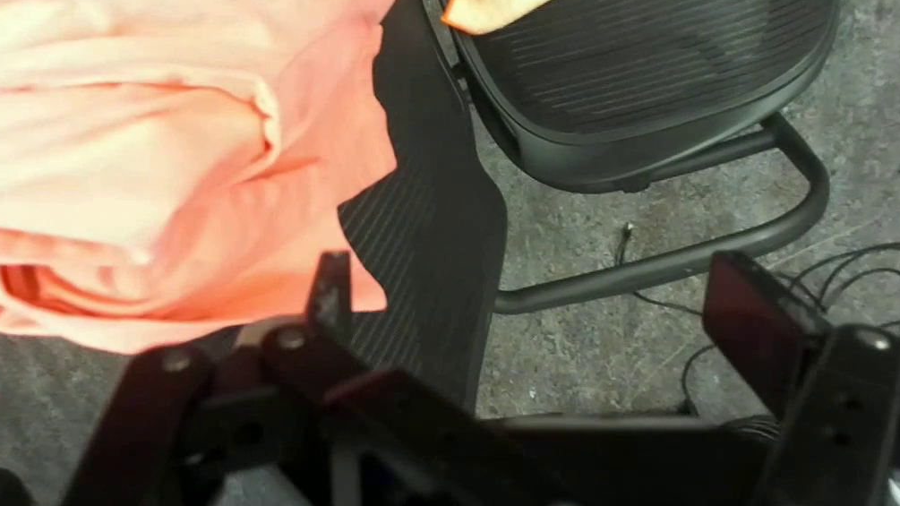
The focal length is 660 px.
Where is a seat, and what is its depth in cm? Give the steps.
Pixel: (627, 81)
Edge pixels: (481, 116), (825, 57)
Span in pixels = sqrt((825 - 481)^2 + (116 - 57)^2) = 349 px
Physical span: about 40.9 cm
Distance = focal length * physical span / span in pixels = 660 * 40.9 / 349 = 77.3 cm
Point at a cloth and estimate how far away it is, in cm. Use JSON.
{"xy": [125, 147], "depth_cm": 22.6}
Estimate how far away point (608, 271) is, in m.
0.647
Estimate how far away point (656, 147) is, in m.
0.787
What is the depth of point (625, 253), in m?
1.413
